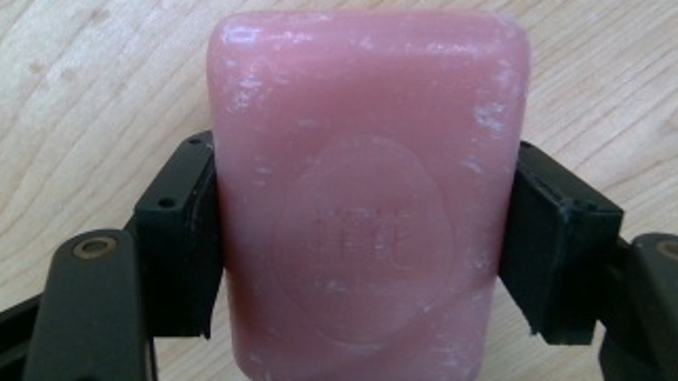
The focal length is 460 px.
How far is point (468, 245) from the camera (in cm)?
7.7
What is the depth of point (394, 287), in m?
0.080
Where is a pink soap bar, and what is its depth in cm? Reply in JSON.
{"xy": [367, 99], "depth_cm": 7.0}
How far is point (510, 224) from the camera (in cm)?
8.1
